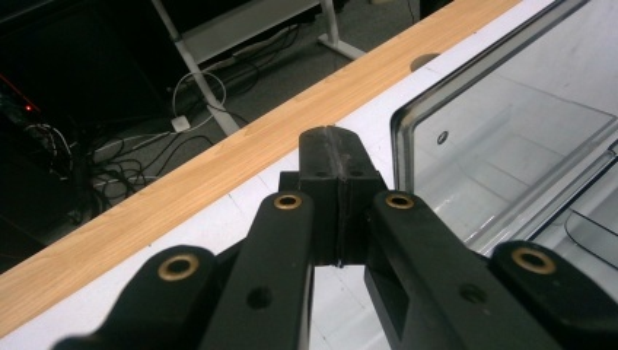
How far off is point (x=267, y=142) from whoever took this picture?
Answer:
34.8 centimeters
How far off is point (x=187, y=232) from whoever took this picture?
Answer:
26.7 centimeters
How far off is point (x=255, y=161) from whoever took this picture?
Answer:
33.3 centimeters
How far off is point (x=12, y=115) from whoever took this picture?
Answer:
127.0 centimeters
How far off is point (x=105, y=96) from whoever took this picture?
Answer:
143.6 centimeters
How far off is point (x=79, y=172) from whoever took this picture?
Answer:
138.1 centimeters
